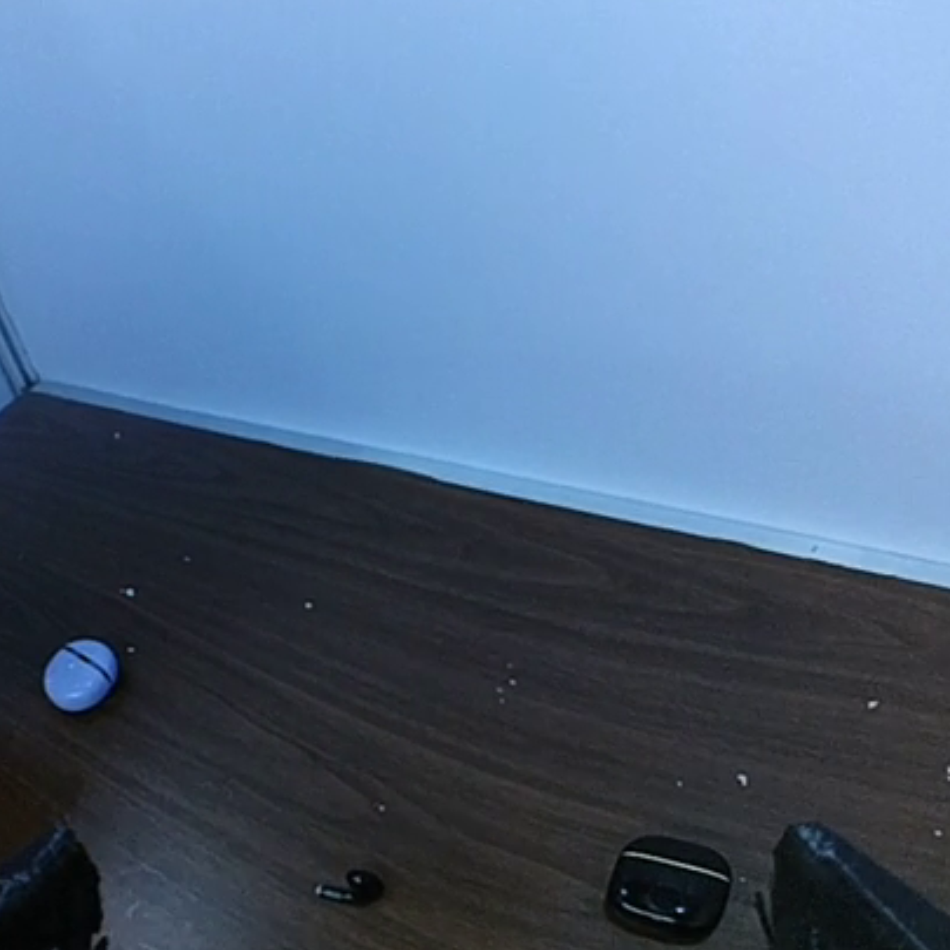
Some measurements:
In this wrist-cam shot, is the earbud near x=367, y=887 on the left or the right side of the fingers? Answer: Left
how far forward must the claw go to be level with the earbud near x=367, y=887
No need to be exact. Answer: 17cm
